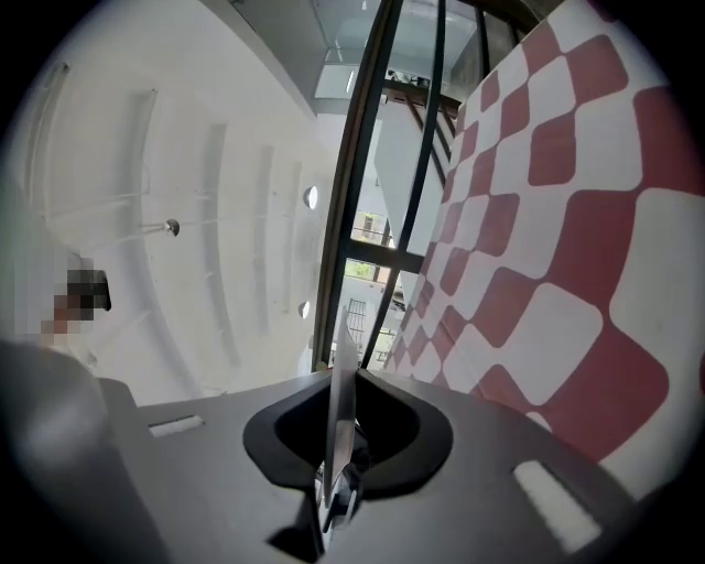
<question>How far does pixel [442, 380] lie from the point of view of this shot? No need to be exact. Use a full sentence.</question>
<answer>The camera's distance to pixel [442, 380] comes out to 9 inches.</answer>
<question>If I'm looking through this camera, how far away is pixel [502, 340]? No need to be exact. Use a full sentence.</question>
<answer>Pixel [502, 340] appears at a camera distance of 5 inches.</answer>
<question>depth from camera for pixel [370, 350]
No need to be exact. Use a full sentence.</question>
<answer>Along the camera's viewing axis, pixel [370, 350] is 26 inches out.</answer>
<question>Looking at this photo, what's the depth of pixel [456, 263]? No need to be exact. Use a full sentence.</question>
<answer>The camera sees pixel [456, 263] at a depth of 10 inches.</answer>
